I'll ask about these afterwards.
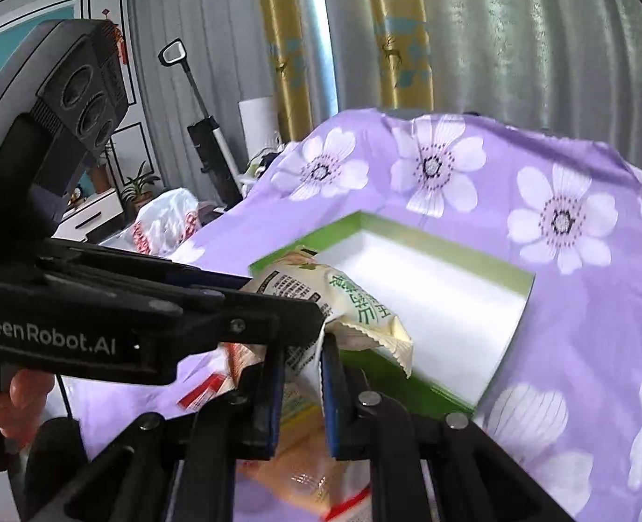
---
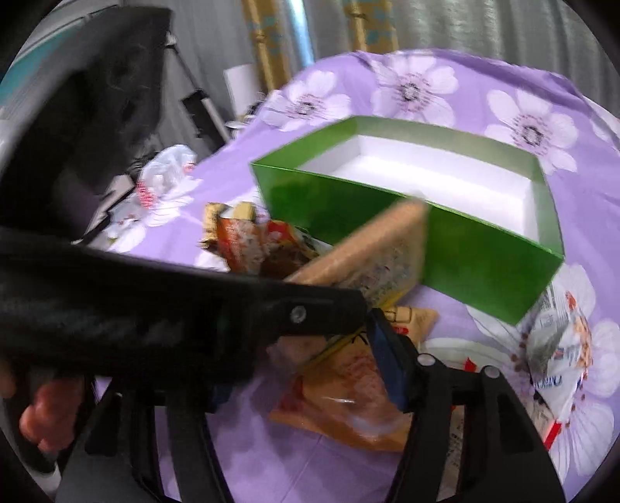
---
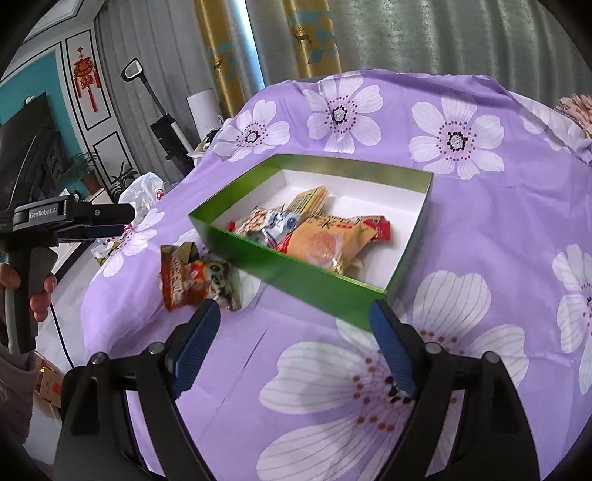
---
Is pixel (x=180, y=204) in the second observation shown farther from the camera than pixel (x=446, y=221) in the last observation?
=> yes
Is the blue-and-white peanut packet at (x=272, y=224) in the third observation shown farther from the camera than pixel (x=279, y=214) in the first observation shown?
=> no
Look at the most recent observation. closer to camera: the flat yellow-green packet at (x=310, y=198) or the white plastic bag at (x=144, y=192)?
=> the flat yellow-green packet
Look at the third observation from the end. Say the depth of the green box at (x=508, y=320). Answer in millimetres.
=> about 293mm
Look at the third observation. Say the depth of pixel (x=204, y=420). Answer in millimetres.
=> about 142mm
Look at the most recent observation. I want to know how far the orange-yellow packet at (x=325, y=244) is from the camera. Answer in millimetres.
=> about 206mm
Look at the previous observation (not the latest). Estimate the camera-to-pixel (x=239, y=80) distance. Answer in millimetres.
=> about 879mm
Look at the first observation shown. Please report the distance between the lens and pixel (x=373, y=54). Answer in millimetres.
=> about 889mm
